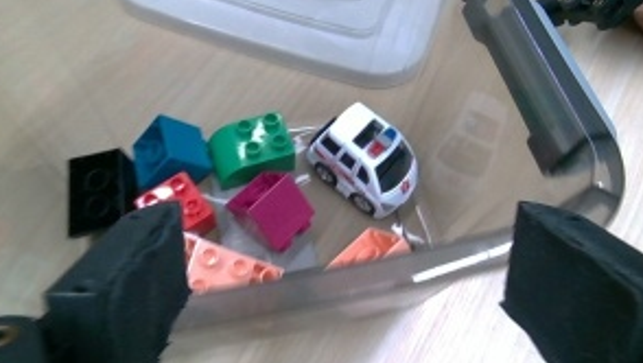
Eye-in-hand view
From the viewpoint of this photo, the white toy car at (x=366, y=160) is 25.9 cm away.
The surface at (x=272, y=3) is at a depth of 35.9 cm.
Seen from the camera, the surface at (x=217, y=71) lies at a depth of 33.6 cm.
